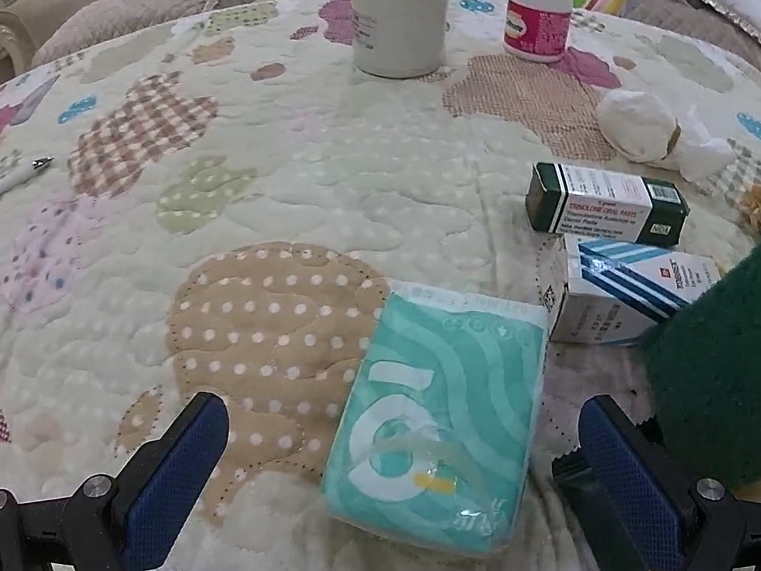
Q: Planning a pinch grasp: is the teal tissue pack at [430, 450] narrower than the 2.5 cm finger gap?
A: no
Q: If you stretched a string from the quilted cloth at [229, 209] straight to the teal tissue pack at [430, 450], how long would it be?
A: approx. 149 mm
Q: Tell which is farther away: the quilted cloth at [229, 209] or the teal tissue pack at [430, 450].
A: the quilted cloth
